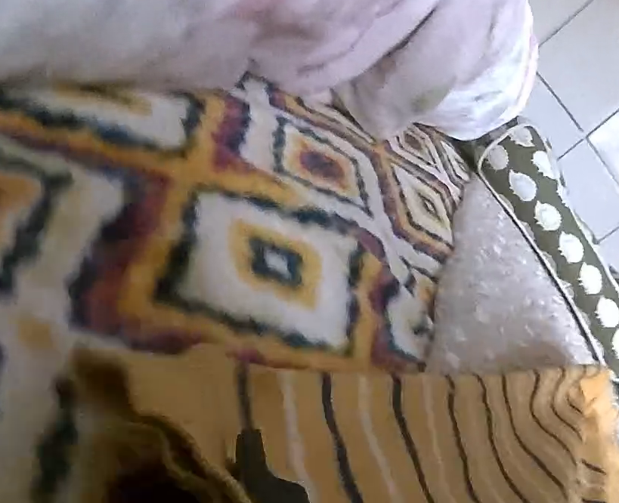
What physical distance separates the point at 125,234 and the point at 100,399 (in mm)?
78

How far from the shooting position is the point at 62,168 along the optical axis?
189 millimetres

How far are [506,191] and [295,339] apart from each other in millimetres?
435

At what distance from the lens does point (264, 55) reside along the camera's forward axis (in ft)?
0.788

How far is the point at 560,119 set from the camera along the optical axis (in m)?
1.822

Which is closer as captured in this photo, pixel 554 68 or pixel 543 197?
pixel 543 197

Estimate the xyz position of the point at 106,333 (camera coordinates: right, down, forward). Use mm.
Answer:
(-75, 29, 159)

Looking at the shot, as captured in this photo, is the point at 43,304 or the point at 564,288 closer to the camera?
the point at 43,304

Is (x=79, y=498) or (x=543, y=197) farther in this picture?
(x=543, y=197)

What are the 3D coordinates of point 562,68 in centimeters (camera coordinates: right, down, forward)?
(114.0, -83.1, 172.8)

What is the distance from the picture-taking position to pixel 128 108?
0.236m

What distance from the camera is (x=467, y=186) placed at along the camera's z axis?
0.574 m

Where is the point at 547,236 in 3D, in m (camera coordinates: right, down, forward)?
(0.307, -0.030, 0.544)

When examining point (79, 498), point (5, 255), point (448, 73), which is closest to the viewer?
point (79, 498)

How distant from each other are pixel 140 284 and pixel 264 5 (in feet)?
0.451

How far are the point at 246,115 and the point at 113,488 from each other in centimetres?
26.5

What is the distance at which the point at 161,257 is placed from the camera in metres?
0.198

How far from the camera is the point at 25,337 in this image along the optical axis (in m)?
0.135

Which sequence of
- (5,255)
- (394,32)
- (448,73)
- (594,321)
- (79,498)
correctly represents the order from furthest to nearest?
(594,321) → (448,73) → (394,32) → (5,255) → (79,498)

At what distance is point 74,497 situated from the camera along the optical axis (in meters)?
0.115

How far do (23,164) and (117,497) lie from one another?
5.75 inches

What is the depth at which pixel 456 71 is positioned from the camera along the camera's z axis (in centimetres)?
33.3
